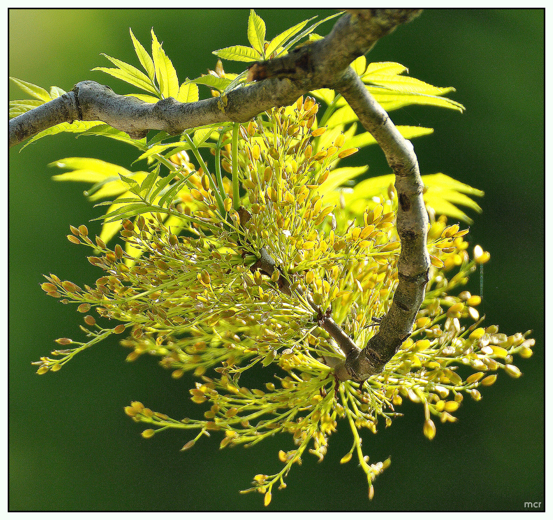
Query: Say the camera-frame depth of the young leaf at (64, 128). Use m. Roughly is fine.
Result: Depth: 0.22 meters.
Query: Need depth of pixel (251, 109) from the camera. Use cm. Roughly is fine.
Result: About 18 centimeters from the camera.
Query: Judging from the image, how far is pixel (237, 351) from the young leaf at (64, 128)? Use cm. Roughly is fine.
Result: They're about 12 centimeters apart.
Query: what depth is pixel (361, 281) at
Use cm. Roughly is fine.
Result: Depth: 26 centimeters.
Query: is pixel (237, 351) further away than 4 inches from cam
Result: yes
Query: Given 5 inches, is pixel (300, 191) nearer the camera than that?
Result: no
